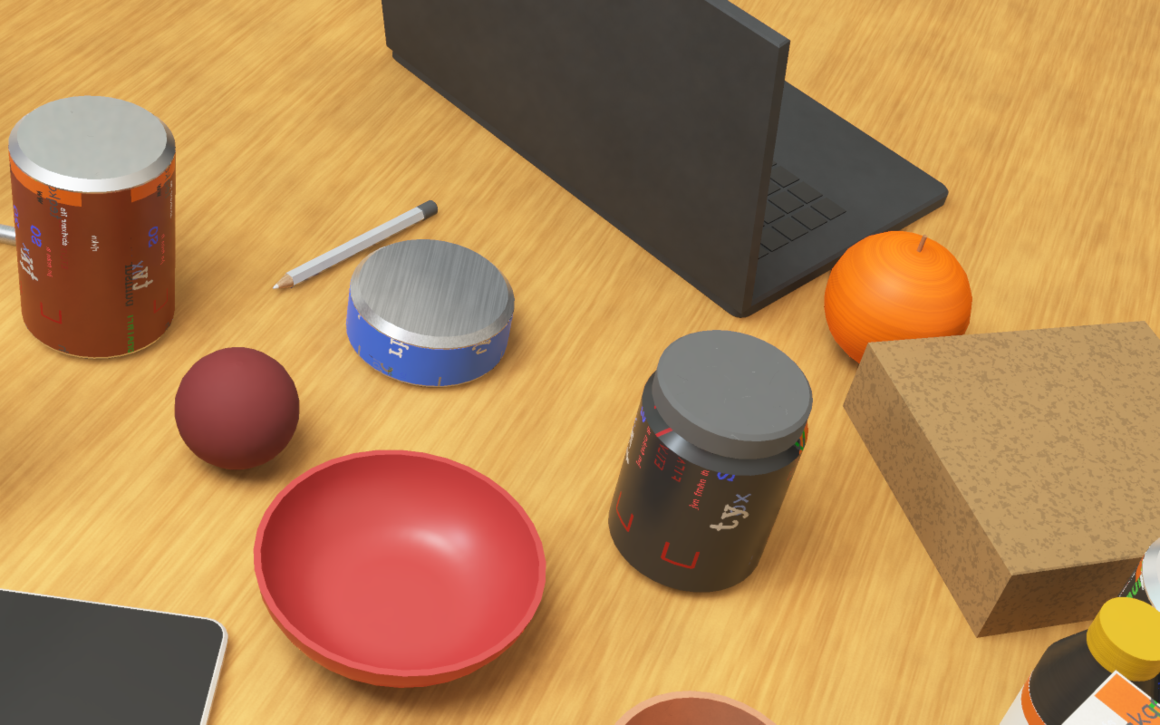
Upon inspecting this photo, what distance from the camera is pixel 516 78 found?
35.86 inches

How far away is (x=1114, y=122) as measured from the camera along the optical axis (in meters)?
1.122

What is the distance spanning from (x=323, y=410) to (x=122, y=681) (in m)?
0.187

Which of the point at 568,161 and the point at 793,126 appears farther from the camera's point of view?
the point at 793,126

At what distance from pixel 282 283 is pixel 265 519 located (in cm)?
19.4

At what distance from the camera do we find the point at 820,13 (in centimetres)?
116.5

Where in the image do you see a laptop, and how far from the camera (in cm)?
(670,131), 82.4 cm

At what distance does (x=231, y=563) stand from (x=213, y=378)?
0.271 feet

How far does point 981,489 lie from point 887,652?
0.091 m

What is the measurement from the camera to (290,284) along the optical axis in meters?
0.826

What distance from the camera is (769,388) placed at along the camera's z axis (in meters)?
0.680

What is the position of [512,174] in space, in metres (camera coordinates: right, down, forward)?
(-0.041, -0.114, 0.944)

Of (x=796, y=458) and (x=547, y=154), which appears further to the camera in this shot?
(x=547, y=154)

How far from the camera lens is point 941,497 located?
29.73 inches

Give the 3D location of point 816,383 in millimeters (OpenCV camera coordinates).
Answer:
(129, 12, 851)

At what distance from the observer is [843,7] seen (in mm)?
1177

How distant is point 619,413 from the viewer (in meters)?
0.806

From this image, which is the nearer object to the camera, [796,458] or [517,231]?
[796,458]

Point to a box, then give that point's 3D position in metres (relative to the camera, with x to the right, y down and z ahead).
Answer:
(1020, 462), at (0.216, 0.049, 0.761)
